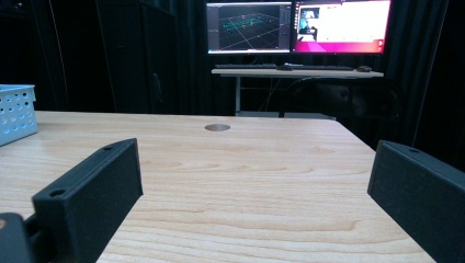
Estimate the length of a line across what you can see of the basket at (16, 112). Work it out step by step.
Real span ≈ 8.8 cm
Edges: (18, 84), (18, 138)
Span in pixels = 138 - 84 = 54 px
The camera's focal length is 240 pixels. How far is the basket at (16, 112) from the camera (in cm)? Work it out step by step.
Depth = focal length × real span / span in pixels = 240 × 8.8 / 54 = 39.1 cm
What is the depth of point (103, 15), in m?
1.299
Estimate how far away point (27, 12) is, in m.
1.141
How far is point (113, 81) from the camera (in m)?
1.418
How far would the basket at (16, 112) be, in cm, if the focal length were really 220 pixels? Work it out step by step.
Depth = focal length × real span / span in pixels = 220 × 8.8 / 54 = 35.9 cm
